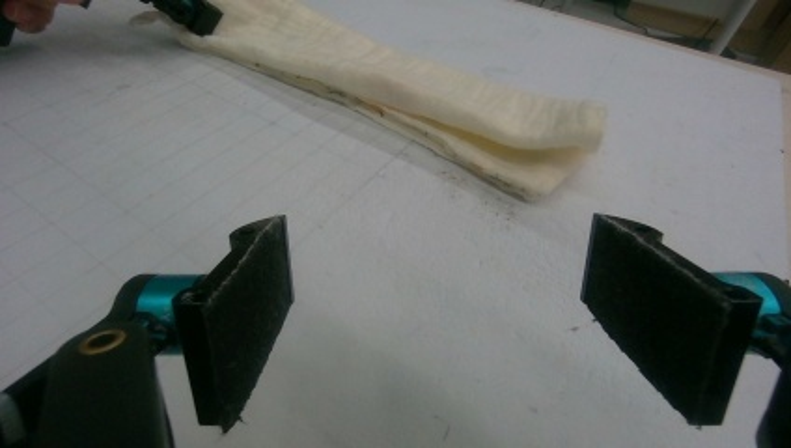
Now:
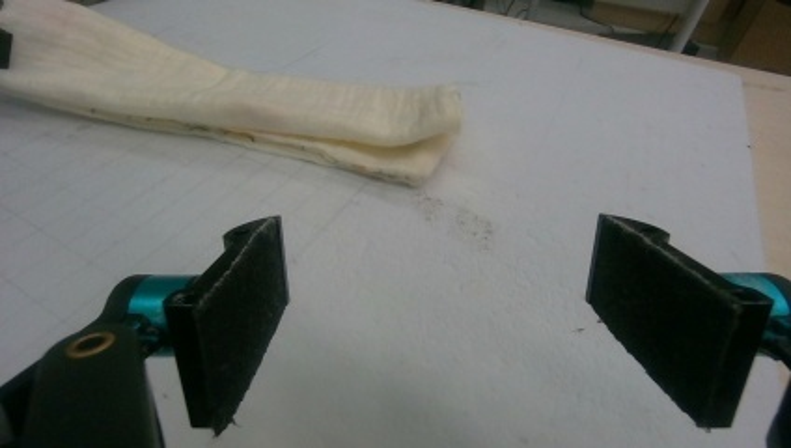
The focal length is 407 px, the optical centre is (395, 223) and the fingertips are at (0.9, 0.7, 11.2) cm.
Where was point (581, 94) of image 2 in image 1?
[613, 88]
